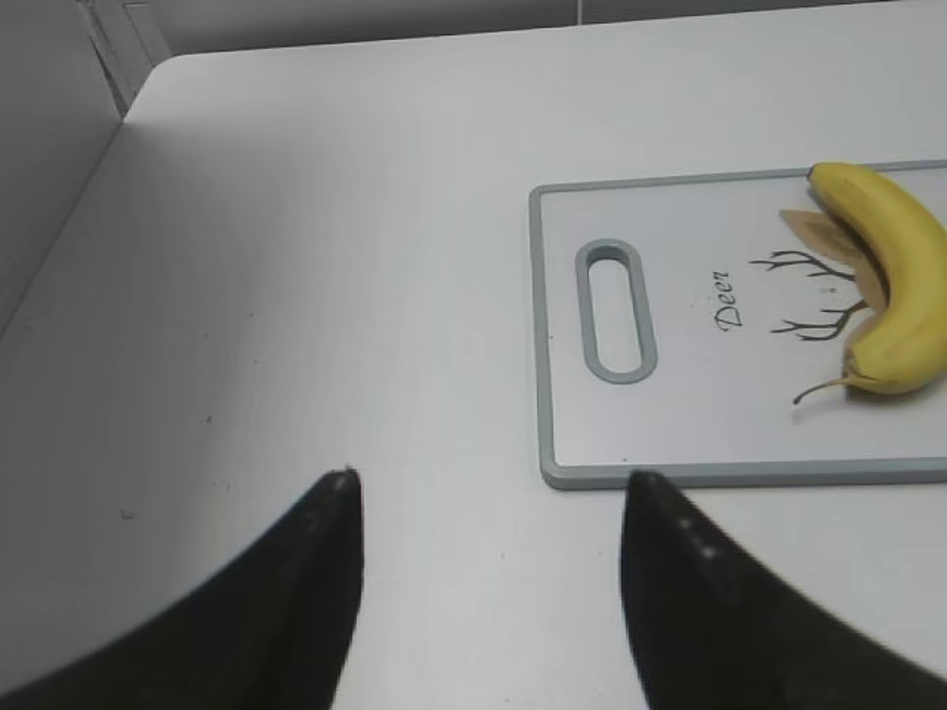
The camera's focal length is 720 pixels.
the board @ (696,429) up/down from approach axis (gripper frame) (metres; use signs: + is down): 0.10
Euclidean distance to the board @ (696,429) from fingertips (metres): 0.27
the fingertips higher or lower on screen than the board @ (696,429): lower
